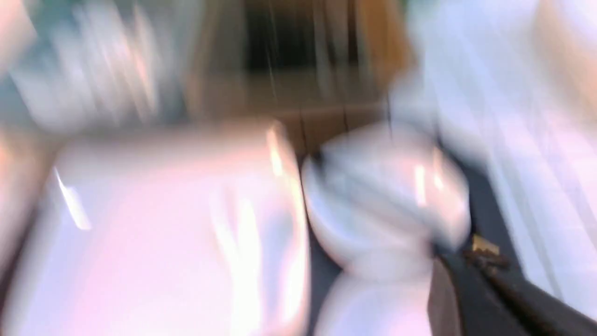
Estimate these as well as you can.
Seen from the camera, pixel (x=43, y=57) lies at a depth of 0.465 meters.
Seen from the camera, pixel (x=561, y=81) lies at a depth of 0.411 meters.
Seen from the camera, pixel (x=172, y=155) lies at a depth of 0.399 meters.
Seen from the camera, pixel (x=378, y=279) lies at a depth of 0.331 meters.
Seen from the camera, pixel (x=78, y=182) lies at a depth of 0.392 meters.
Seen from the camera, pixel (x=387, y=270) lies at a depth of 0.333 meters.
